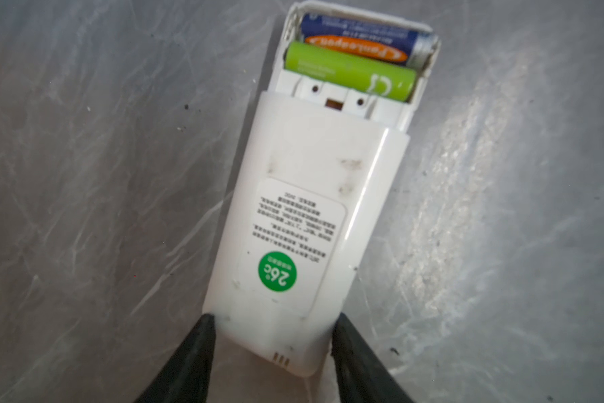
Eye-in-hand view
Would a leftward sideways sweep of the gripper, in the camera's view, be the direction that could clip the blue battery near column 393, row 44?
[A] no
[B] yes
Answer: A
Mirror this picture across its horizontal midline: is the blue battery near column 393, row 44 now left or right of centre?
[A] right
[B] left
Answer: A
